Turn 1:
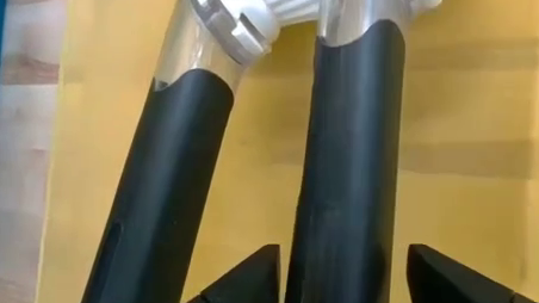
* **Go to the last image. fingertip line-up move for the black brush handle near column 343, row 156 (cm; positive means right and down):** [-0.2, -2.7]
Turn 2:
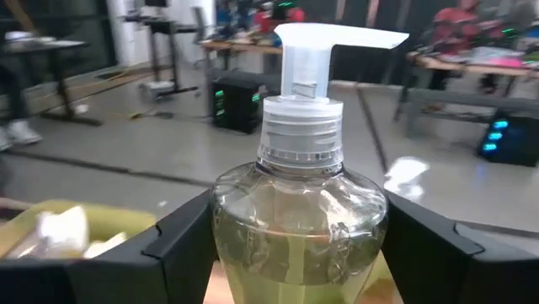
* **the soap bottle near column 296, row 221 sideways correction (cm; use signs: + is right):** -0.4
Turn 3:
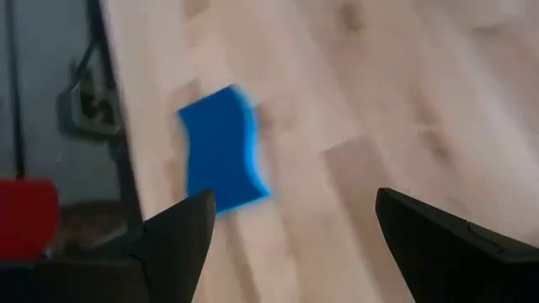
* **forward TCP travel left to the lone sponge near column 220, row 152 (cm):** 12.7
